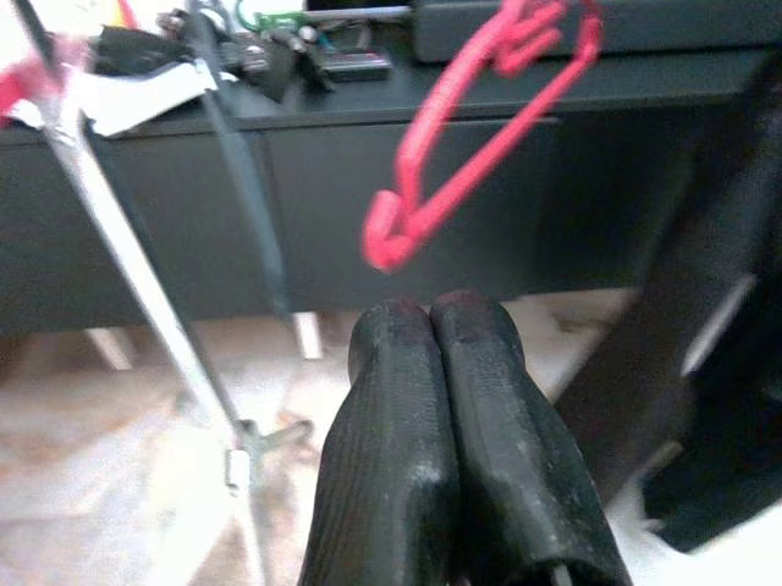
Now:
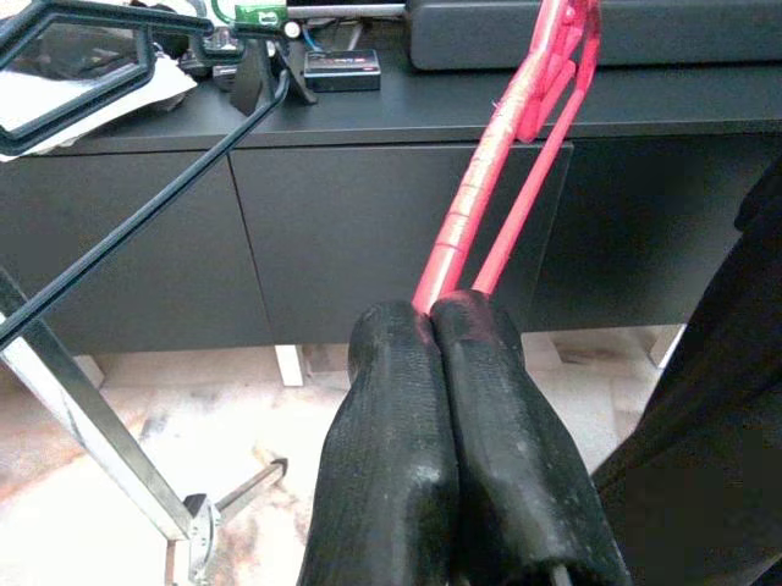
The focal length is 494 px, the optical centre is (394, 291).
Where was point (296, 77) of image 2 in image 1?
[316, 69]
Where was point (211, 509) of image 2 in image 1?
[256, 436]
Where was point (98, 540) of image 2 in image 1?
[143, 494]
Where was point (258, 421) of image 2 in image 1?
[282, 390]
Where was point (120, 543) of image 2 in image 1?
[163, 496]
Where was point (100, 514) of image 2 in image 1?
[144, 472]
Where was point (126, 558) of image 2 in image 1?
[170, 508]
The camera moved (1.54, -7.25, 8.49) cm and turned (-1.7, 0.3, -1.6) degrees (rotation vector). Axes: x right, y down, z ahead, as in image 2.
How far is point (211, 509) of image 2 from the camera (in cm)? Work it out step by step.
In image 1: (256, 436)
Lens distortion: small
Corrected for the turn = (256, 436) rotated by (1.7, -0.3, 1.6) degrees = (251, 417)
Parallax in y = 417 - 509 = -92 px
Pixels from centre = 417 - 291 = 126 px
Depth = (focal length * move down - pixels from centre * move ahead) / parallax = (494 * (-7.25) - 126 * 8.49) / (-92) = (-3581.5 - 1069.74) / (-92) = -4651.24 / (-92) = 50.6 cm
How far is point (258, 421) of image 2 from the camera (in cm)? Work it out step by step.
In image 1: (282, 390)
Lens distortion: small
Corrected for the turn = (282, 390) rotated by (1.7, -0.3, 1.6) degrees = (277, 372)
Parallax in y = 372 - 421 = -49 px
Pixels from centre = 372 - 291 = 81 px
Depth = (focal length * move down - pixels from centre * move ahead) / parallax = (494 * (-7.25) - 81 * 8.49) / (-49) = (-3581.5 - 687.69) / (-49) = -4269.19 / (-49) = 87.1 cm
